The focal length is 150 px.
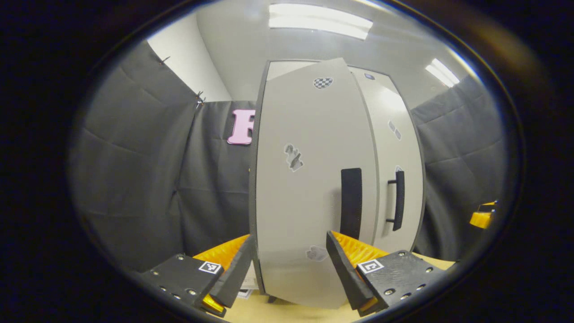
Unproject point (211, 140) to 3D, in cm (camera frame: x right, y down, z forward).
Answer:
(-60.3, -20.6, 102.3)

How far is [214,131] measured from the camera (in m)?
1.050

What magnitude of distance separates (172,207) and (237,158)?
665mm

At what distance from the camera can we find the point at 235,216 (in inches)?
35.41

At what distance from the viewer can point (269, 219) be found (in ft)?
1.067

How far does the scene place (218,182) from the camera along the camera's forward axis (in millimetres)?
945

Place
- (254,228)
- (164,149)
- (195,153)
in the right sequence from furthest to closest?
1. (195,153)
2. (164,149)
3. (254,228)

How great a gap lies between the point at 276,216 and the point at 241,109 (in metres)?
1.176

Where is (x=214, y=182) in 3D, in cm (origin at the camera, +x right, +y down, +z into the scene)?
(-52.9, 16.0, 93.5)

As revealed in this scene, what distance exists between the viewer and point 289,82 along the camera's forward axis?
37.1cm

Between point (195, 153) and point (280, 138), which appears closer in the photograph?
point (280, 138)

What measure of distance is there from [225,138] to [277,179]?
908 mm

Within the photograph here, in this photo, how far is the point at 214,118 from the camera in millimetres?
1080

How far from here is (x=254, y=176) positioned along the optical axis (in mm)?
373

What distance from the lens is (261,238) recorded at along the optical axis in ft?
1.061

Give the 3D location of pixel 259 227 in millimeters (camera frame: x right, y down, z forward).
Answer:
(-72, 190, 333)

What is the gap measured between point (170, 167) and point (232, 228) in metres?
0.657

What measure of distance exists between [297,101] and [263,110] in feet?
0.378

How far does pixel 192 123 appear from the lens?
992mm

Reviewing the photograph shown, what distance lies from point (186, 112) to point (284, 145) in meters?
1.113

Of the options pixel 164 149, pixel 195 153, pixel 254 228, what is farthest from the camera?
pixel 195 153

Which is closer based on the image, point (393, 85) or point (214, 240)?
point (393, 85)
